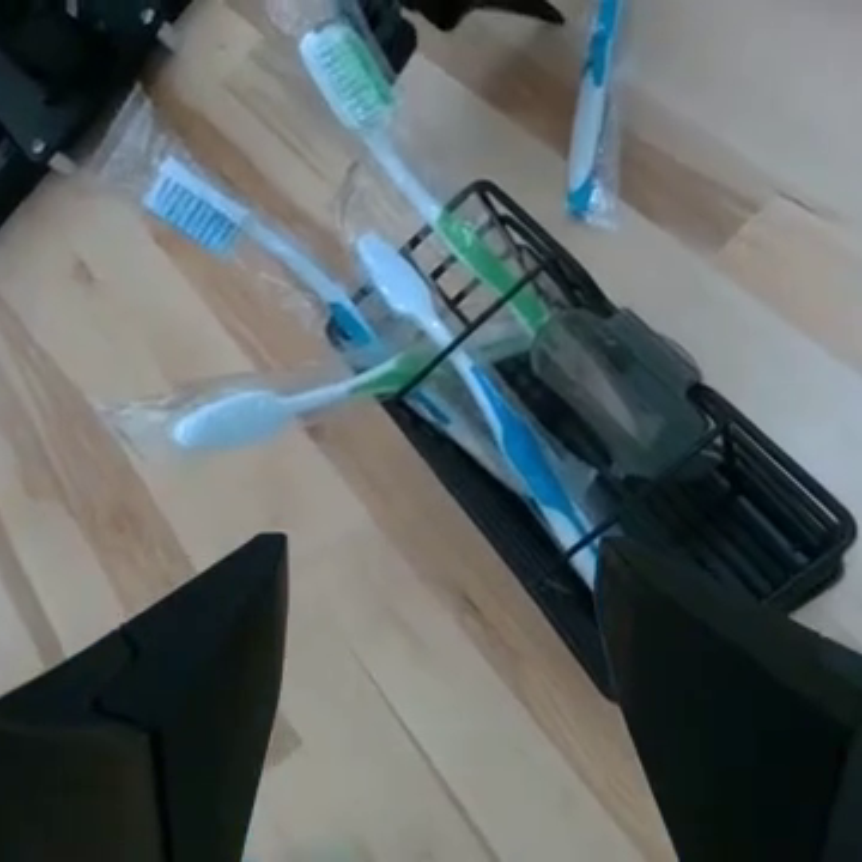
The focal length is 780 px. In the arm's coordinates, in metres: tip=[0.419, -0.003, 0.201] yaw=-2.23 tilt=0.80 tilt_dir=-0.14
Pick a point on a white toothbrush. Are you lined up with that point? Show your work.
White toothbrush: pixel (393, 274)
Going straight down, the gripper lands at: (652, 642)
Offset right in the picture ≈ -0.051 m
Offset up in the picture ≈ 0.107 m
Picture right, in the arm's axes = (cos(yaw), sin(yaw)) = (cos(-2.23), sin(-2.23)) = (-0.612, -0.790)
Picture up, in the arm's axes = (-sin(yaw), cos(yaw)) = (0.790, -0.612)
Move = offset right · picture right + offset up · picture up = -0.051 · (-0.612, -0.790) + 0.107 · (0.790, -0.612) = (0.116, -0.025) m
Goal = tip + move = (0.419, -0.003) + (0.116, -0.025) = (0.535, -0.028) m
Length of the move = √(0.116² + (-0.025)²) = 0.119 m
Lined up (within 0.02 m)? 0.119 ≥ 0.02, so no
